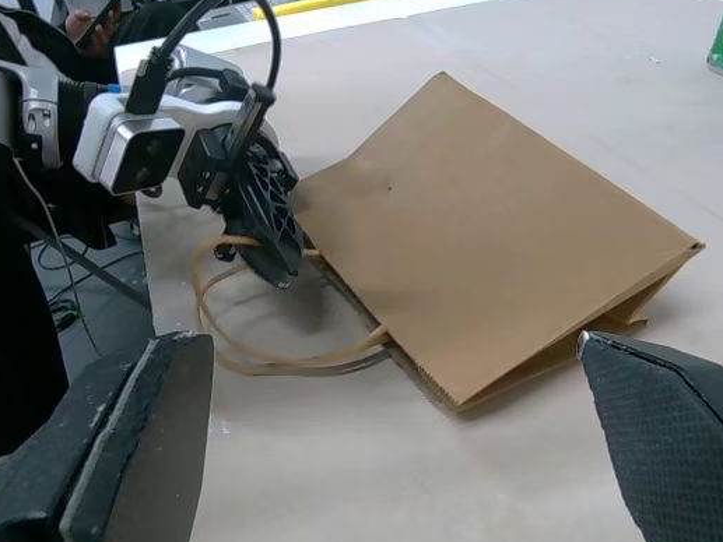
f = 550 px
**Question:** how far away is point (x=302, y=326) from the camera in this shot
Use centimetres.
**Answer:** 32.6cm, roughly.

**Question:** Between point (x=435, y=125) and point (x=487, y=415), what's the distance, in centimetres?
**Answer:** I get 19.6cm.

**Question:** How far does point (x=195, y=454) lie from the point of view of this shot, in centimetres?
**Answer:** 8.3cm, roughly.

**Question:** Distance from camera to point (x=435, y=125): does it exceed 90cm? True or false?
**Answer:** false

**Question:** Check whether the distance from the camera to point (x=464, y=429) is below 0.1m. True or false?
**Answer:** false

